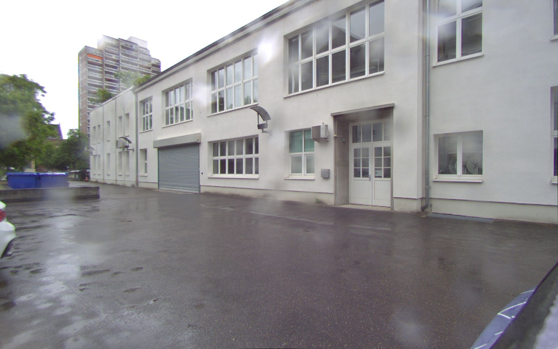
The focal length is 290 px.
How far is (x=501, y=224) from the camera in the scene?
804 centimetres

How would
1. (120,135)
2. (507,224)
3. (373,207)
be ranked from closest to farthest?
(507,224) < (373,207) < (120,135)

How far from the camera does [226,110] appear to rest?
16.3 metres

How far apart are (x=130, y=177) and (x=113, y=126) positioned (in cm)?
680

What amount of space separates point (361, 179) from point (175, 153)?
1432 centimetres

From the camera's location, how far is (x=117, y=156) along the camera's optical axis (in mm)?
29532

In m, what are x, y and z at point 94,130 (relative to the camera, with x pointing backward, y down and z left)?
(-36.49, -4.94, 22.85)

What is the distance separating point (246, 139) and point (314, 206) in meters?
6.61

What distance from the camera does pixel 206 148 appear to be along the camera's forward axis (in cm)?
1800

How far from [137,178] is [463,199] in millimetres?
25068

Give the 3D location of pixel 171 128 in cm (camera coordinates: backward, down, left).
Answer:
(-2124, -305, 762)

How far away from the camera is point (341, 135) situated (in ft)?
37.9

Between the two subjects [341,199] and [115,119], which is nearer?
[341,199]

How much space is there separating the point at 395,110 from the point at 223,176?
10.2 metres

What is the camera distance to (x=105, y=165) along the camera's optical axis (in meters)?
32.6

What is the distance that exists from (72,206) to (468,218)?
1413 centimetres

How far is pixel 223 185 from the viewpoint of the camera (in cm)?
1677

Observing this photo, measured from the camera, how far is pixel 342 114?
1122 centimetres

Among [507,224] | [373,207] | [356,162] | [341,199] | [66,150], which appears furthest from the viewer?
[66,150]

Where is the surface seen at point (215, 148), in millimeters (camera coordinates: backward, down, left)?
(-18523, -1414, 3830)

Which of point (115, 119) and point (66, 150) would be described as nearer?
point (115, 119)

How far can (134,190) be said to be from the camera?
73.7 feet

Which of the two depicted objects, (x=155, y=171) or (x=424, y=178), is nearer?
(x=424, y=178)
